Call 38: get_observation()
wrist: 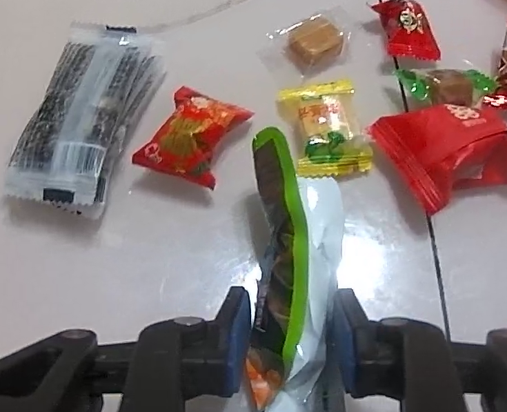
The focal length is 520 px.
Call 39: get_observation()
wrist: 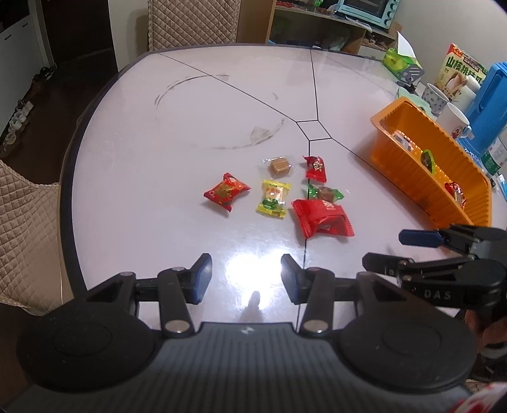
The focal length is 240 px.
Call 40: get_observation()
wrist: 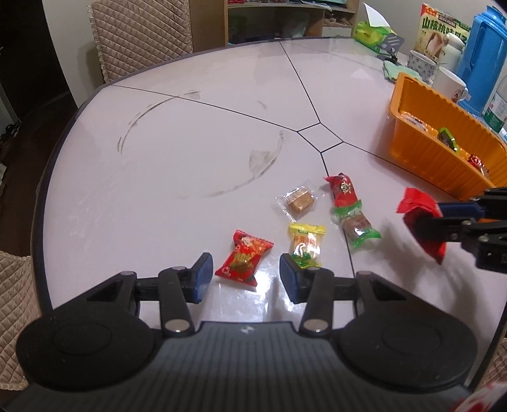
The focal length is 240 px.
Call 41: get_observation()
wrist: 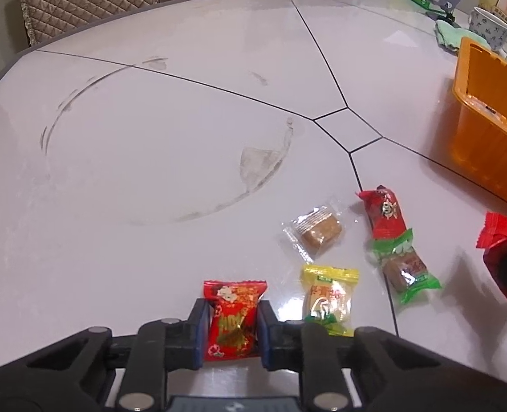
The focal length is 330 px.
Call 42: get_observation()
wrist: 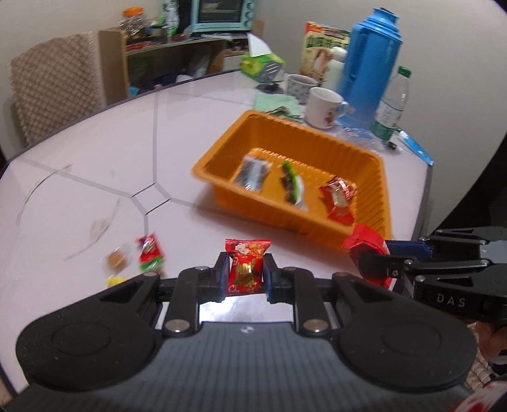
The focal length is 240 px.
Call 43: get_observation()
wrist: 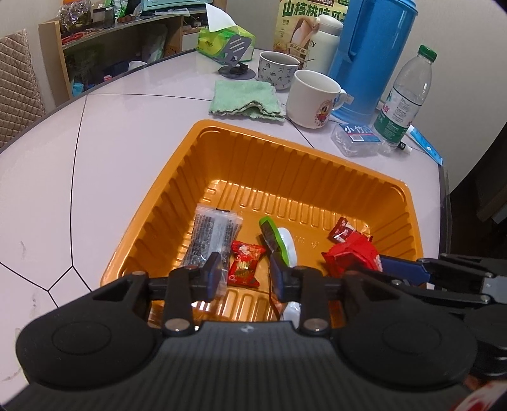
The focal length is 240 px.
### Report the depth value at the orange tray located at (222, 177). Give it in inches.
11.4 inches

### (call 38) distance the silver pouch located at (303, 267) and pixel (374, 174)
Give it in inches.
3.3 inches

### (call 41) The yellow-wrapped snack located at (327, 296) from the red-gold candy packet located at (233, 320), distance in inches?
2.2 inches

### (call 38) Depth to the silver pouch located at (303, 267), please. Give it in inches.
5.7 inches

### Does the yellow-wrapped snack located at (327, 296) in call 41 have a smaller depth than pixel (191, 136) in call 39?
yep

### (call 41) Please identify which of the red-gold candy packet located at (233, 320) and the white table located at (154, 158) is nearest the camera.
the red-gold candy packet

